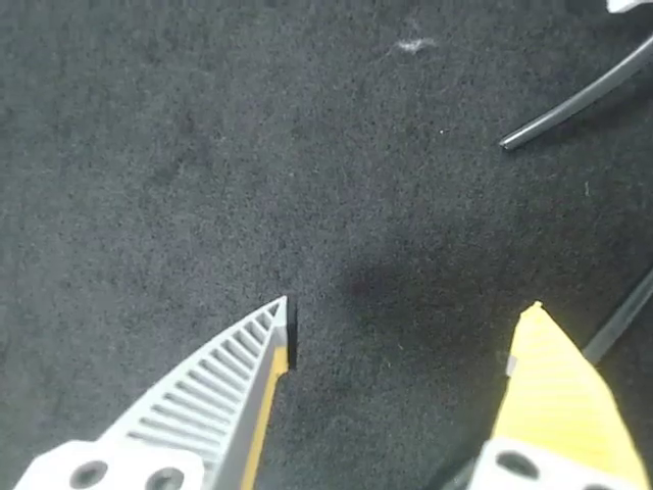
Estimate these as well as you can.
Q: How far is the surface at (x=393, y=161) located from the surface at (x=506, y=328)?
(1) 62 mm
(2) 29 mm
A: 1
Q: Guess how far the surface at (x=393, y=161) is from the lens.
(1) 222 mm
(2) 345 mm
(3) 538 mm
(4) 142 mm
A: 4
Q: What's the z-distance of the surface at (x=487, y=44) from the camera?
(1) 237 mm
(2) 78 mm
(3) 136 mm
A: 3
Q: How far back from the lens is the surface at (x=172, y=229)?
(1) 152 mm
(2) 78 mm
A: 1
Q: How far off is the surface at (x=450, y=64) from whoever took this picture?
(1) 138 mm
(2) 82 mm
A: 1
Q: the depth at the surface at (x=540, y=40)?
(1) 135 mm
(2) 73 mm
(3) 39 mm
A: 1
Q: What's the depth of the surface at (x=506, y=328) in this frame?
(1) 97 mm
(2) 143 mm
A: 2
